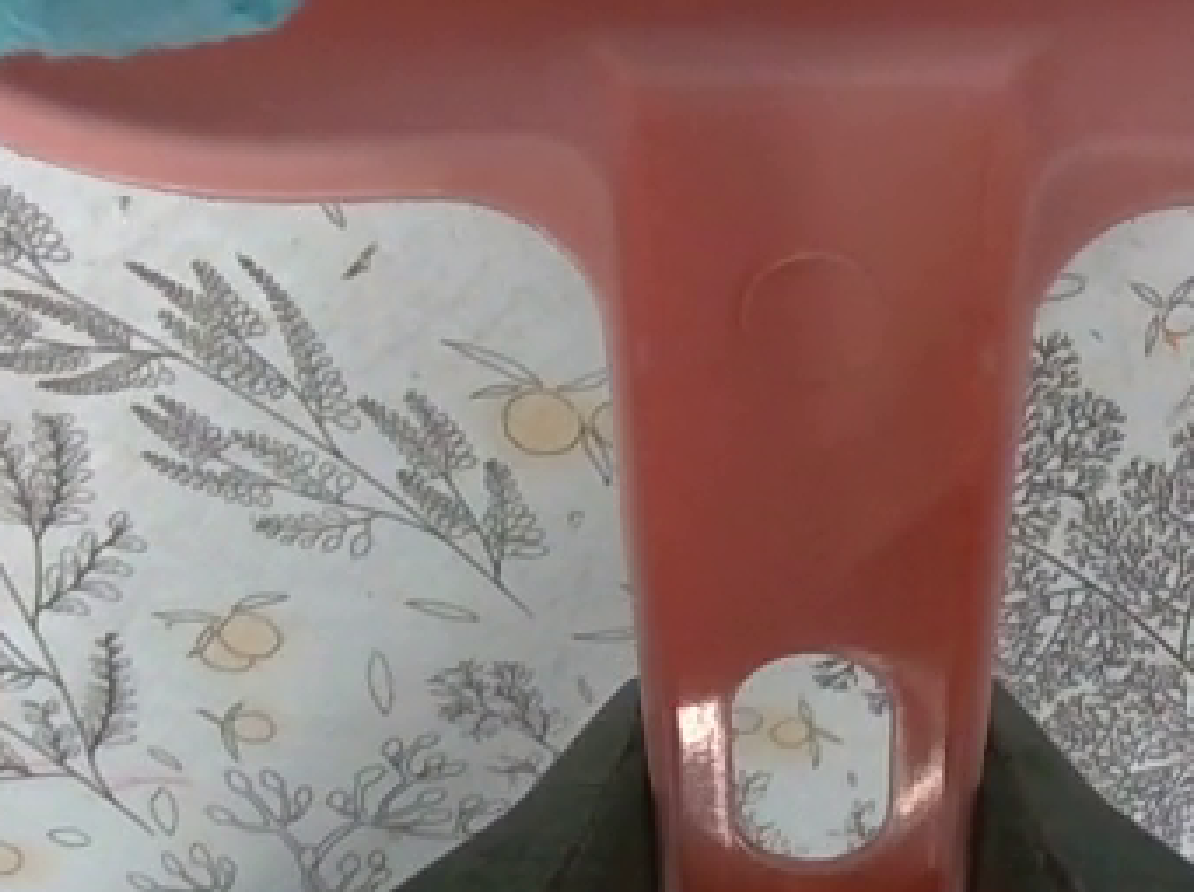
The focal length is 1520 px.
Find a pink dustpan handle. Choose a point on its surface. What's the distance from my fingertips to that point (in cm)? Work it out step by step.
Where the fingertips would meet: at (815, 707), depth ≈ 14.9 cm
Pink dustpan handle: at (814, 285), depth ≈ 9.4 cm
Forward = object depth - fingertip depth = 9.4 - 14.9 = -5.5 cm
Right of the fingertips ≈ 0.0 cm
Down from the fingertips ≈ -3.3 cm
Straight-line distance = sqrt(forward^2 + right^2 + down^2) = sqrt((-5.5)^2 + 0.0^2 + (-3.3)^2) = 6.4 cm
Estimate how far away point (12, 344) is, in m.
0.196
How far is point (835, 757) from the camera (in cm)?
21.8
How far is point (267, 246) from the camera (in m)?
0.193
